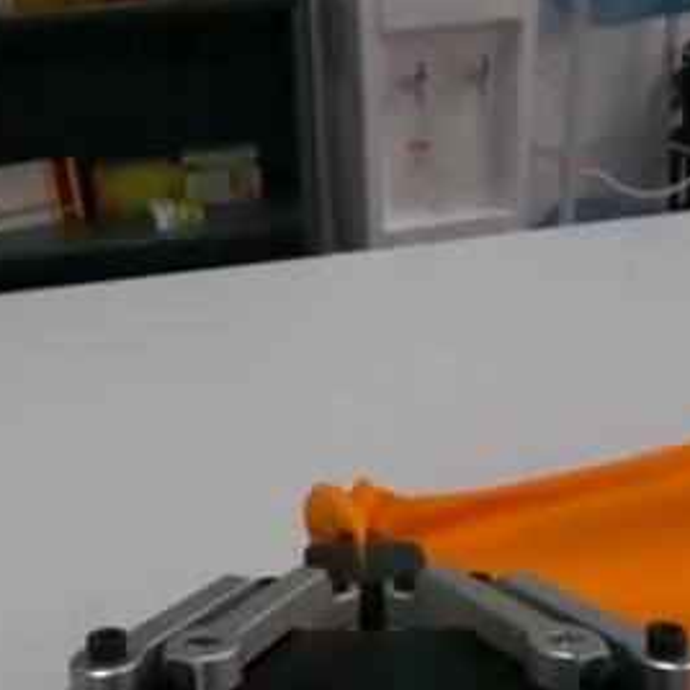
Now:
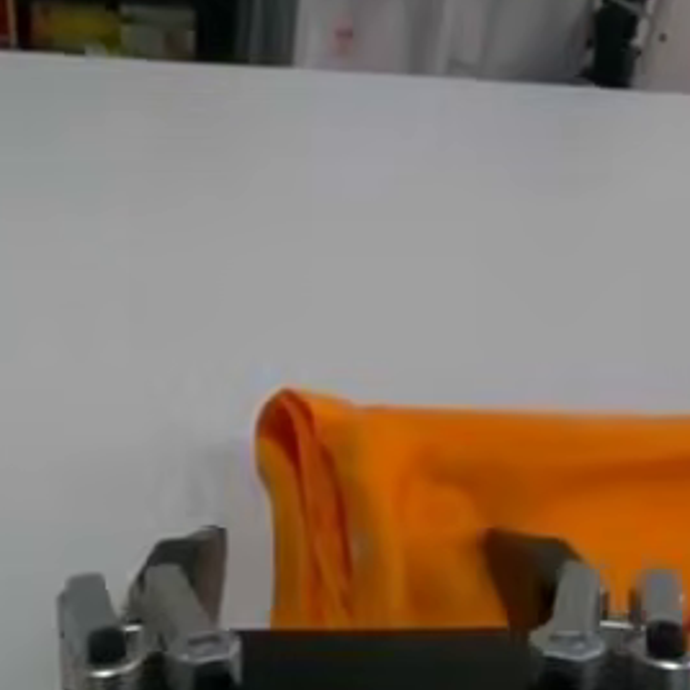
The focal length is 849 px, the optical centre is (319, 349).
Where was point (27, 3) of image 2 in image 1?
[88, 169]
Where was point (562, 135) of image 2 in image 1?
out of view
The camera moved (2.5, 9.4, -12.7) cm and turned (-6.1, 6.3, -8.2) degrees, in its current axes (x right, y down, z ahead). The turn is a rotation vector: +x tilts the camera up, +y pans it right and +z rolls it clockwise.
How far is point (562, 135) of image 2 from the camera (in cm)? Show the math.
Match in image 1: out of view, so can't triangulate
Depth by eye: about 54.7 cm
